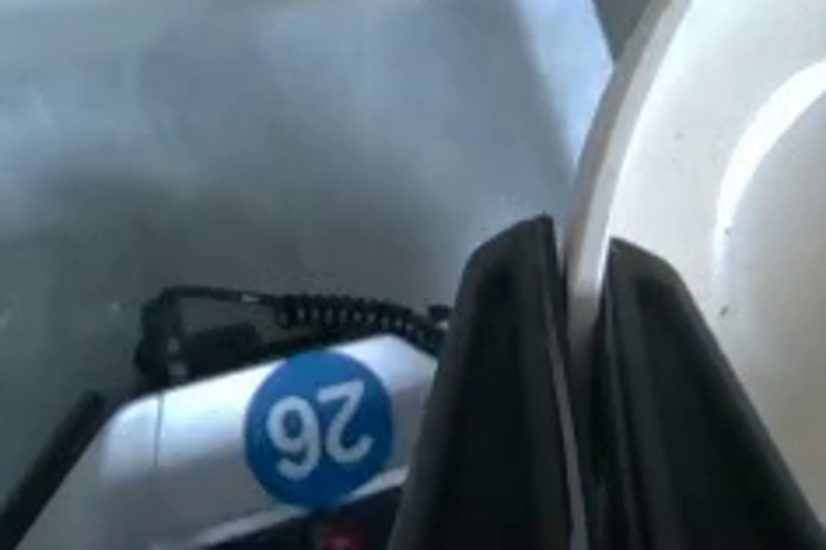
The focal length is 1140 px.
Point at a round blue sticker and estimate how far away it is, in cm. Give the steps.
Location: (323, 415)
Edge pixels: (320, 352), (320, 506)
Size in pixels = 506 - 352 = 154 px
Actual size ≈ 9.7 cm
Distance = focal length · actual size / size in pixels = 1140 · 9.7 / 154 = 71.8 cm
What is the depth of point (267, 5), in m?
0.902
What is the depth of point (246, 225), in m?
0.920
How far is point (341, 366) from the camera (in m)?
0.714
